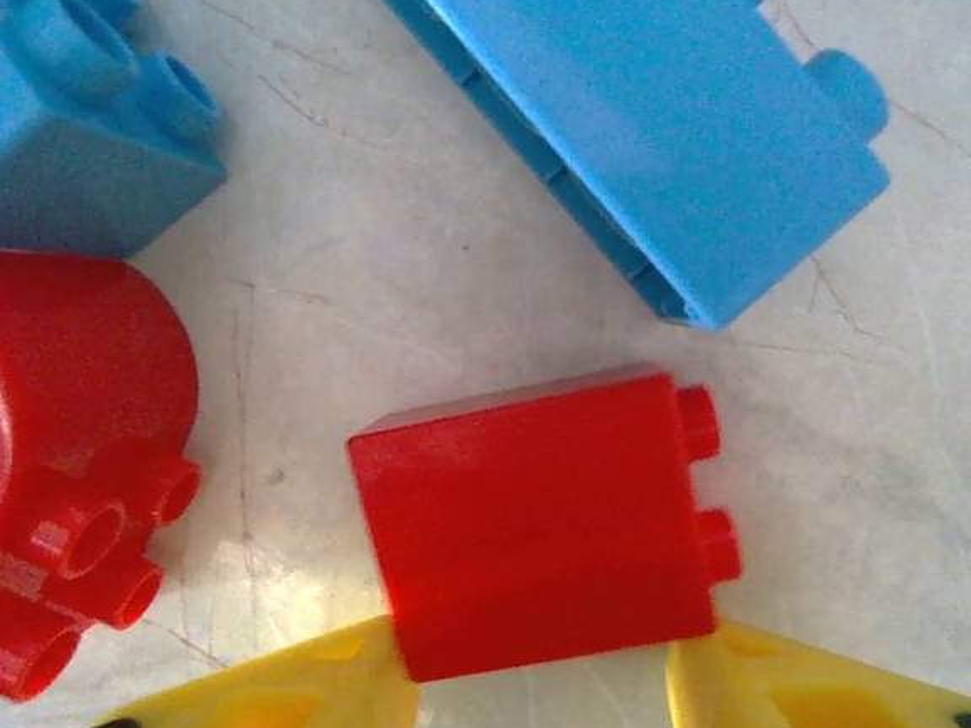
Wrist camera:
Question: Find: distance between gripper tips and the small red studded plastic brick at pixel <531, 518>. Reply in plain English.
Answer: The gap from the gripper tips to the small red studded plastic brick at pixel <531, 518> is around 29 millimeters.

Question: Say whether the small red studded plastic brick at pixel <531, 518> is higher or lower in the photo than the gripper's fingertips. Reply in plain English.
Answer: In the photo, the small red studded plastic brick at pixel <531, 518> appears higher than the gripper's fingertips.

